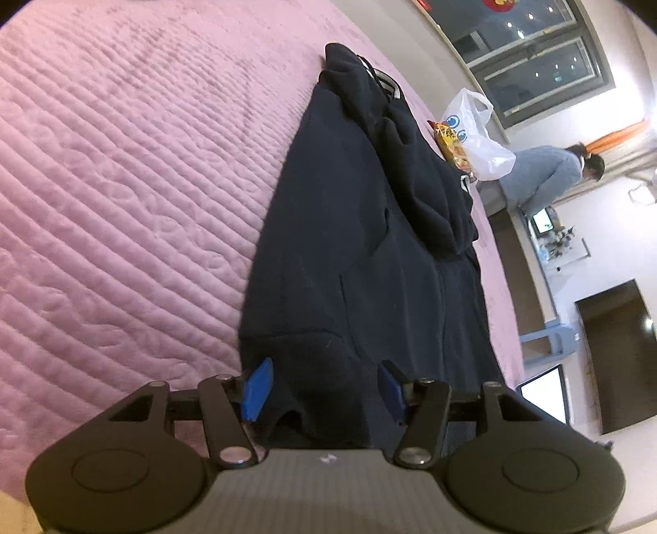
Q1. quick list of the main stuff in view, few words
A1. dark garment, pink bedspread, plastic bag, snack packet, person, TV, window, gripper

Q2. between the pink quilted bedspread at (122, 184) and the snack packet at (449, 142) which is further from camera
A2. the snack packet

Q3. Which one is more distant from the lens: the white plastic bag at (480, 140) or the dark navy garment at (361, 246)?
A3. The white plastic bag is the farther one.

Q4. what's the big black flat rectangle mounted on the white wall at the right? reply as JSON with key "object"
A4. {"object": "TV"}

Q5. Could you estimate how far the spot at (200, 248) is from the camera?
A5. The spot at (200, 248) sits about 6.1 inches away.

Q6. How far from the camera would you say the spot at (170, 275) is?
A6. About 5.4 inches from the camera.

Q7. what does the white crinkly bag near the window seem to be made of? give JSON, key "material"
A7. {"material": "plastic"}

